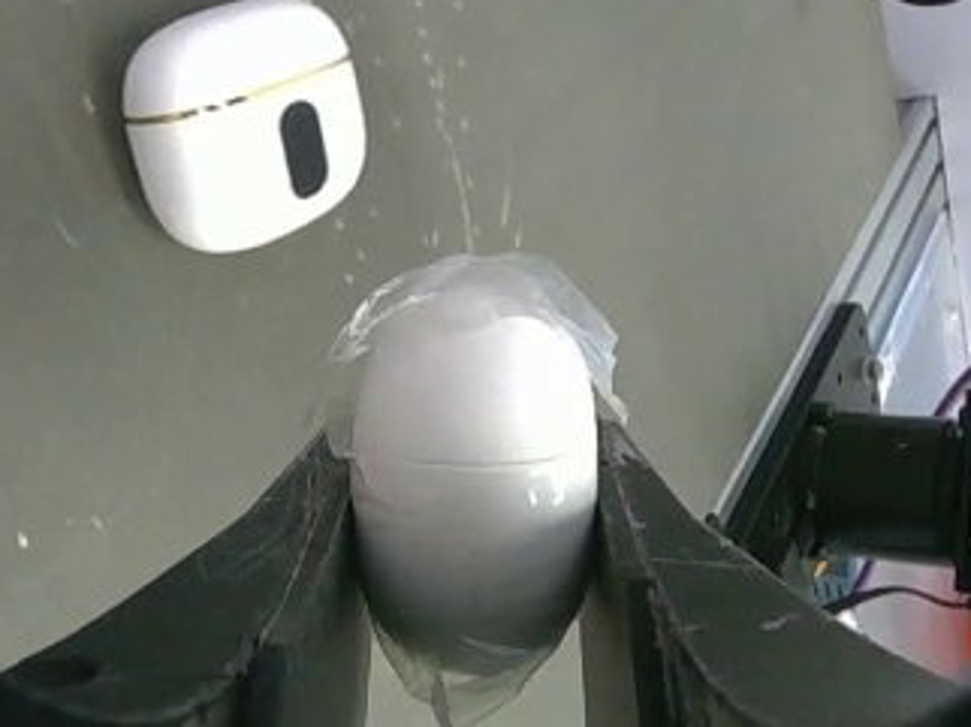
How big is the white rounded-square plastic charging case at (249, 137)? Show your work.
Actual size ≈ 4.4 cm
Endpoints: (214, 7), (277, 237)
Size in pixels = √((277 - 214)² + (237 - 7)²) = 238 px
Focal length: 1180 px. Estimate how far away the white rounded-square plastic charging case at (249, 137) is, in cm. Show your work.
Distance from the camera = focal length · actual size / size in pixels = 1180 · 4.4 / 238 = 21.8 cm
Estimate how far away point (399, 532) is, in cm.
11.0
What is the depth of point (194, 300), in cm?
23.6
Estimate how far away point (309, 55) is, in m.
0.229
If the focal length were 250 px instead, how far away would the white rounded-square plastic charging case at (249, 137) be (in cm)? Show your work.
Distance from the camera = focal length · actual size / size in pixels = 250 · 4.4 / 238 = 4.6 cm
